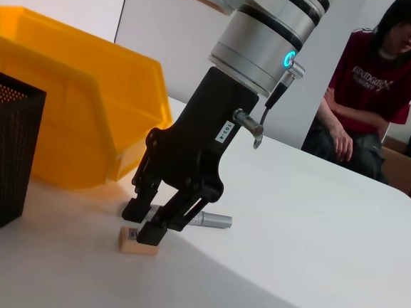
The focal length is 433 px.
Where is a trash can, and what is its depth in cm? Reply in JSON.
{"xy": [16, 155], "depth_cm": 31.5}
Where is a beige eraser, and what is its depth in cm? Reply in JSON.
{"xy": [139, 241], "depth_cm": 35.7}
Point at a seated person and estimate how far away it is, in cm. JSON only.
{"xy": [377, 87], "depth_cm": 180.8}
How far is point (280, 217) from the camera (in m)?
0.512
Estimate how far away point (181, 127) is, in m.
0.339
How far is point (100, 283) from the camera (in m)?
0.319
